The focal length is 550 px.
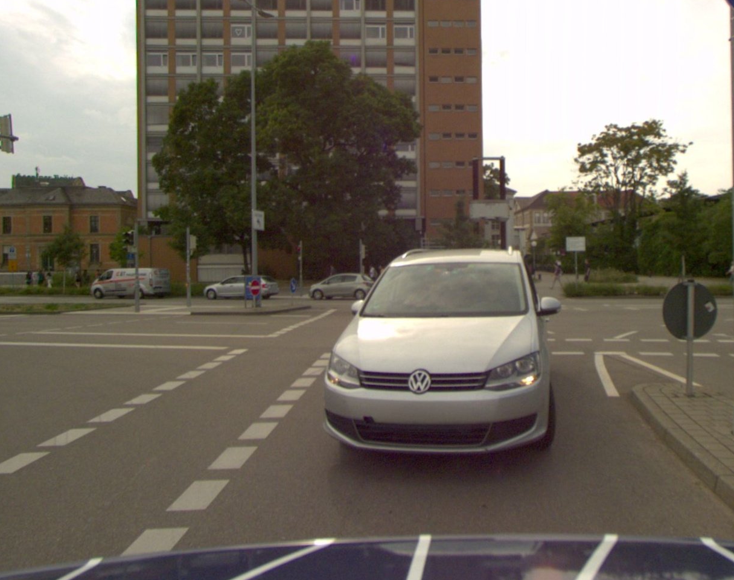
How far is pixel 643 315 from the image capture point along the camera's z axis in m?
17.6

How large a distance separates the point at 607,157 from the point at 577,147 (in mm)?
3413

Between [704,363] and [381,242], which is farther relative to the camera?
[381,242]

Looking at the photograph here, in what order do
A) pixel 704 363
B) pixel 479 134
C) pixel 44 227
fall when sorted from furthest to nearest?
pixel 44 227
pixel 479 134
pixel 704 363

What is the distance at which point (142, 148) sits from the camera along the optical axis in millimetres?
70684

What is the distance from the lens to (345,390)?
400 centimetres

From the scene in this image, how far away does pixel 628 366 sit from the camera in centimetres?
832

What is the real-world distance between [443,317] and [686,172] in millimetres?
27556

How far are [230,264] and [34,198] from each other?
44.7 m

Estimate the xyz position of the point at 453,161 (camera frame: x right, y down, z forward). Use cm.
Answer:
(1138, -1634, 6835)

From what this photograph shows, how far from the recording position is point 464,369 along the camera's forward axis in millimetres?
4064

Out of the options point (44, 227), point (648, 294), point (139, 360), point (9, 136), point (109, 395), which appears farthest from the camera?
point (44, 227)

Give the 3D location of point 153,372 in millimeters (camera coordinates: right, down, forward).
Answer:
(-3365, 1309, 9406)

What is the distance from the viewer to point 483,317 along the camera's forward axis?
5853mm

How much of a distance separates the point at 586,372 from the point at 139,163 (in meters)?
72.0

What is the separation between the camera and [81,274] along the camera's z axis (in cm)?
5013

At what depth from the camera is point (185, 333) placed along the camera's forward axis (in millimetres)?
14891

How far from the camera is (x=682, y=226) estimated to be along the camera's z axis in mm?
27841

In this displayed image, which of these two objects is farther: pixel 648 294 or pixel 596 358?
pixel 648 294

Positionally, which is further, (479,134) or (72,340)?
(479,134)

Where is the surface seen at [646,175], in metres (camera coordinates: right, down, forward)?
(30.87, -12.49, 56.55)

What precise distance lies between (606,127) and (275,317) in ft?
161

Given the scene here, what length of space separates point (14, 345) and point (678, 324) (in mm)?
13516
